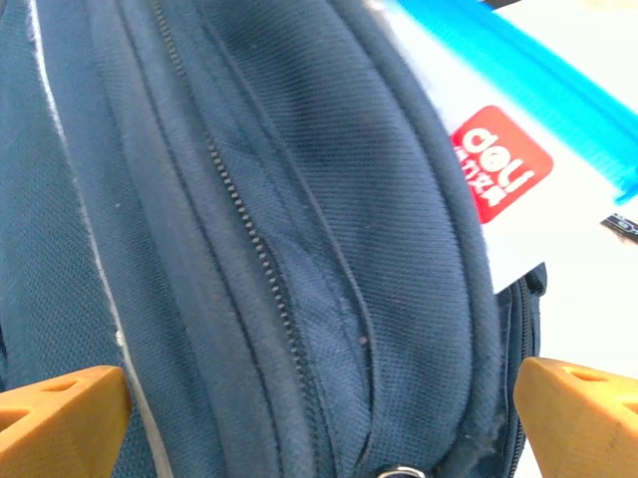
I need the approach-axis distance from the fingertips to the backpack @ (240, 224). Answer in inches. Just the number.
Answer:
0.3
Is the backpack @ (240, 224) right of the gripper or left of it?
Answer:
left
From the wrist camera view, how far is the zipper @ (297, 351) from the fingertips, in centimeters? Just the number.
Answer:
1.8
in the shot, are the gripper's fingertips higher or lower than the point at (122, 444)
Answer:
higher
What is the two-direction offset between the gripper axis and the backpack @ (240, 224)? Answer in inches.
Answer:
0.7 to the left and 1.5 up
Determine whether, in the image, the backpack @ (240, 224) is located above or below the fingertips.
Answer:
above
